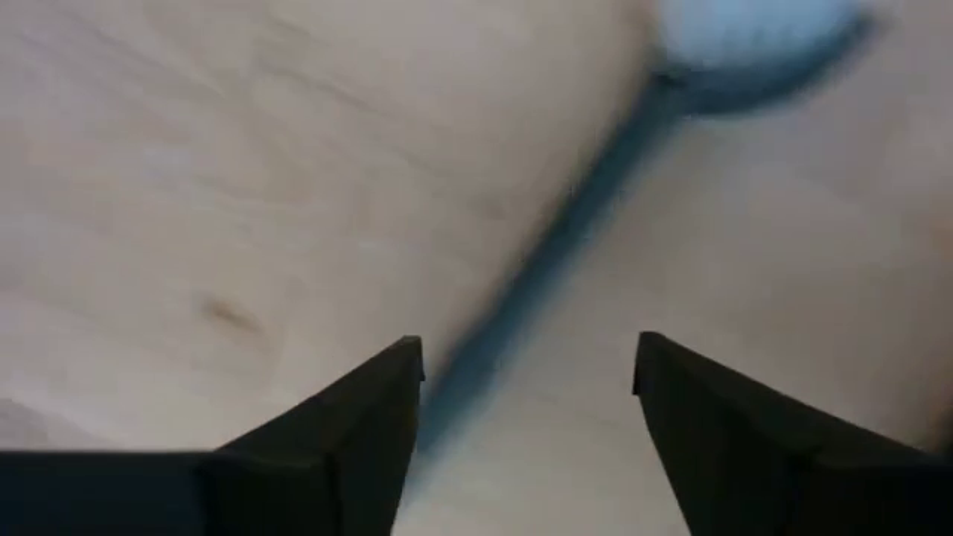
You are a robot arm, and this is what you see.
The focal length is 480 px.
Moving straight along its axis, the tool tip reaches the level of the dark grey brush at (597, 209) after 4.6cm.
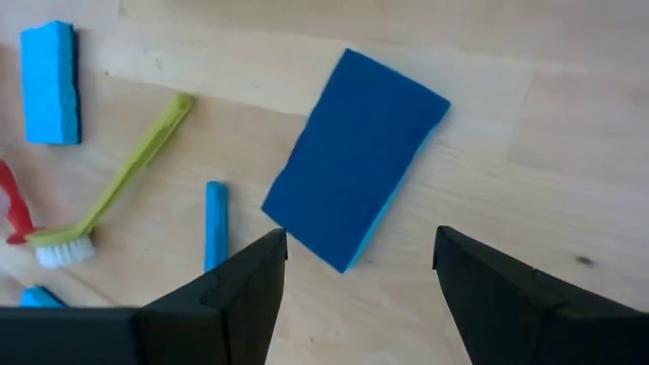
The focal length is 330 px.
Moving straight along its axis, the tool tip reaches the level of the blue sponge at (354, 157) after 7.2cm.
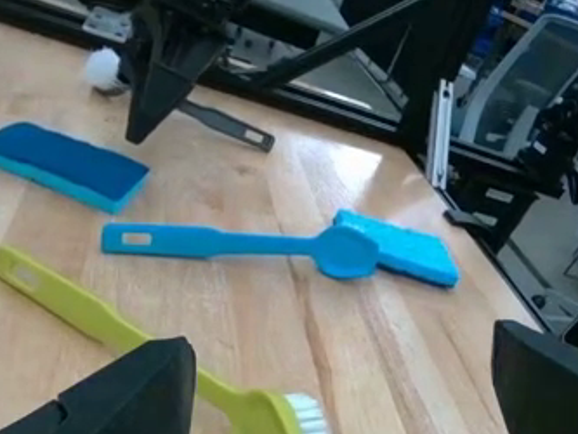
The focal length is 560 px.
Moving straight along its axis, the tool tip reaches the level of the brush at (219, 393) after 12.9cm.
